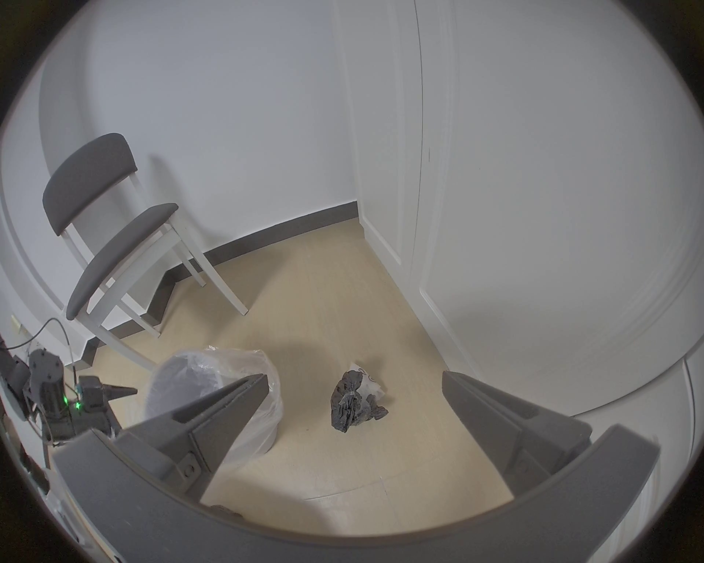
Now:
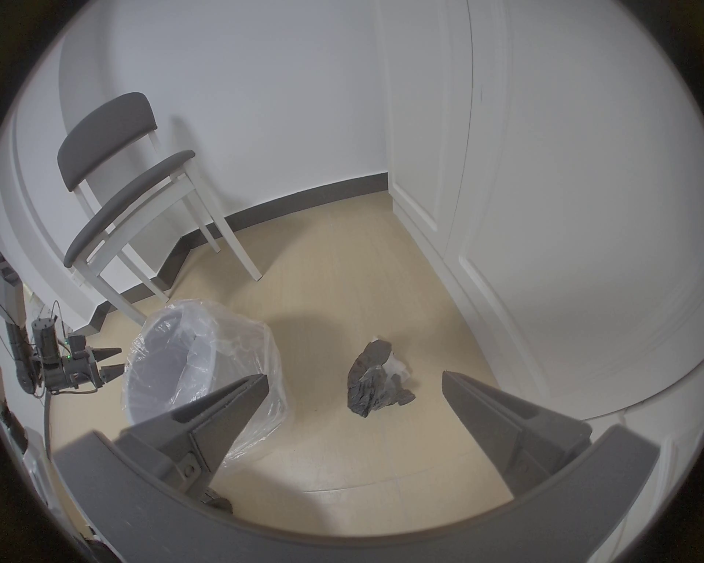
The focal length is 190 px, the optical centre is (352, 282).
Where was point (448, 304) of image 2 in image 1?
[416, 326]
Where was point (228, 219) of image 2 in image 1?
[209, 254]
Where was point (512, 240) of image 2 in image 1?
[456, 282]
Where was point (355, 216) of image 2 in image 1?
[330, 246]
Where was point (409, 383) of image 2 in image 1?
[383, 400]
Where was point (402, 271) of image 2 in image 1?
[374, 299]
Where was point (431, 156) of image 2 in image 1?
[390, 200]
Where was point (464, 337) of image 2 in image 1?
[431, 355]
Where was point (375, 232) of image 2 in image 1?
[349, 261]
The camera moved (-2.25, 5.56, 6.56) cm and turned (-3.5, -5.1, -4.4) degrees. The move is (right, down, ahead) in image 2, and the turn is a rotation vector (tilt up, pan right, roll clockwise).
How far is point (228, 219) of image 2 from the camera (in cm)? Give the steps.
Match in image 1: (209, 254)
Lens distortion: too large to triangulate
Depth by eye ≈ 80.2 cm
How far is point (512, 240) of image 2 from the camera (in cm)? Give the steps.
Match in image 1: (456, 282)
Lens distortion: too large to triangulate
Depth by eye ≈ 21.5 cm
